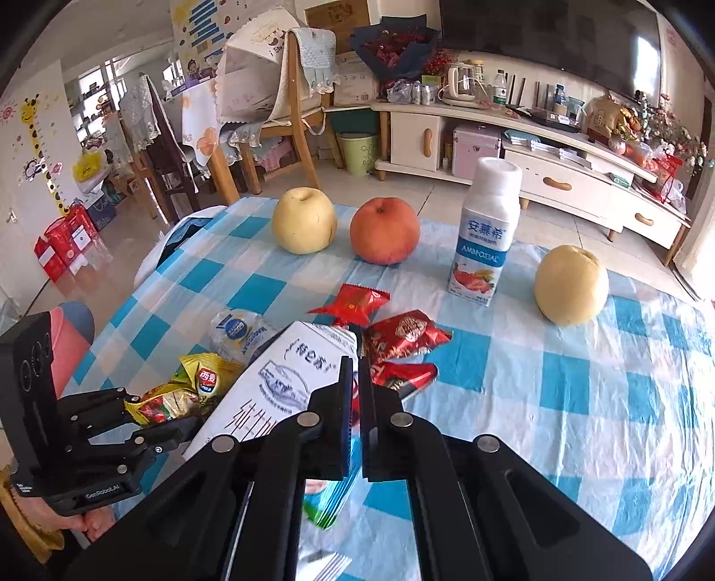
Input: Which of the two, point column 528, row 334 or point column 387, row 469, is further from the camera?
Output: point column 528, row 334
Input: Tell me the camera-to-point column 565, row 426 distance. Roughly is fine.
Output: Close to 160 mm.
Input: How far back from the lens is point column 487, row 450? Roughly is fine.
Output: About 62 mm.
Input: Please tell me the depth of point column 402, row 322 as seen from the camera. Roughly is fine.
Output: It's 221 mm away.
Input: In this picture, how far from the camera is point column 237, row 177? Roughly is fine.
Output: Roughly 1439 mm.
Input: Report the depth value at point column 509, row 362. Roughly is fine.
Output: I'd say 211 mm.
